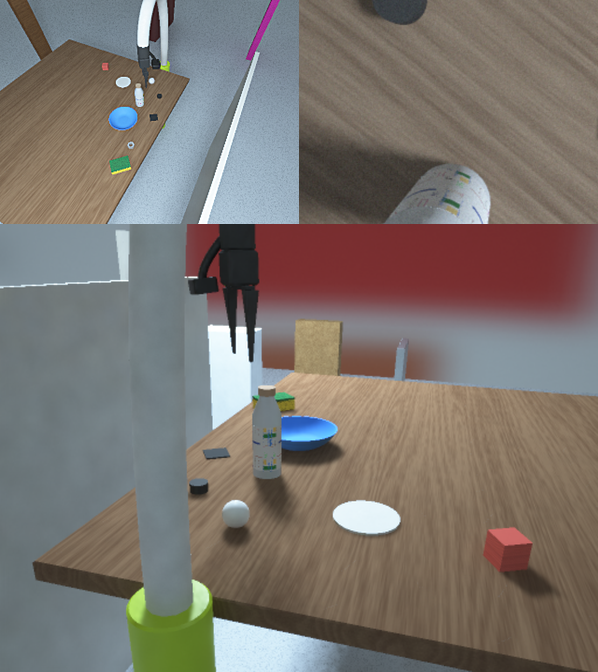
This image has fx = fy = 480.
- Distance of the spot at (x=584, y=122) relative to the spot at (x=334, y=104)?
a. 6 inches
b. 1 inch
c. 4 inches
d. 2 inches
- a.
- The spot at (x=584, y=122): less than 6 inches from camera?
a. No
b. Yes
- a.
- Quick one: depth of the spot at (x=334, y=104)?
a. 19 inches
b. 13 inches
- b.
- How far away from the viewer does the spot at (x=360, y=77) sit?
a. 13 inches
b. 7 inches
c. 4 inches
- a.
- From this vantage point, how far off is the spot at (x=571, y=49)?
a. 12 inches
b. 6 inches
- a.
- Along the viewing direction, how far away is the spot at (x=372, y=143)?
a. 9 inches
b. 13 inches
- b.
